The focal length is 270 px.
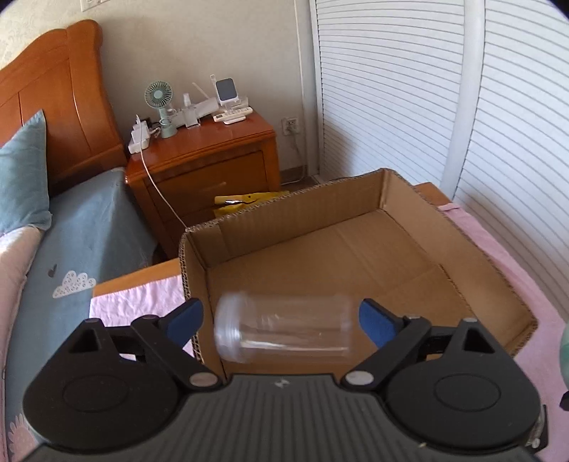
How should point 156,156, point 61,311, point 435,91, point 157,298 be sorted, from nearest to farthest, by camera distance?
point 157,298 < point 61,311 < point 435,91 < point 156,156

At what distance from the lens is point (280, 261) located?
293mm

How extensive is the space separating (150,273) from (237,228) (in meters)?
0.14

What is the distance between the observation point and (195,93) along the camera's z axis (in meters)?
0.92

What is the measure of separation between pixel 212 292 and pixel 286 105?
1073mm

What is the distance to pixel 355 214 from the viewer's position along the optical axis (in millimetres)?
328

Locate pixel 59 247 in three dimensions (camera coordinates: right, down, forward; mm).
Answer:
(-578, 23, 510)

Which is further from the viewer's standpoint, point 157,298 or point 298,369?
point 157,298

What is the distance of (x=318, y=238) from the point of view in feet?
1.02

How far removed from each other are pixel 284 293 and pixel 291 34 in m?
1.11

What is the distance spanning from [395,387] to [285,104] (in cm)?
123.4

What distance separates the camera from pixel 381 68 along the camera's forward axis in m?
0.64

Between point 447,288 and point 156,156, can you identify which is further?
point 156,156

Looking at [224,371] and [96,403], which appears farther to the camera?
[224,371]

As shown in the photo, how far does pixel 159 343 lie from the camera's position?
74 millimetres

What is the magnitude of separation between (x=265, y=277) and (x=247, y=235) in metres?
0.05

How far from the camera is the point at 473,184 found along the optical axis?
0.47m

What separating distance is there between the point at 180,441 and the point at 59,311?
555mm

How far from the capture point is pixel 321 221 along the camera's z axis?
1.029ft

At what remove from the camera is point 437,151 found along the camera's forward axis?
0.58 m

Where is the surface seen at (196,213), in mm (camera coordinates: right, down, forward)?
(-280, -82, 847)

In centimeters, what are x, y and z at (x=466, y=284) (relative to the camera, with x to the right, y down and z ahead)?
(18.5, 4.6, 21.5)

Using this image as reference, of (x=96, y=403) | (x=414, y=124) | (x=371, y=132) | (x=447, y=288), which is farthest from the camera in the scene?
(x=371, y=132)
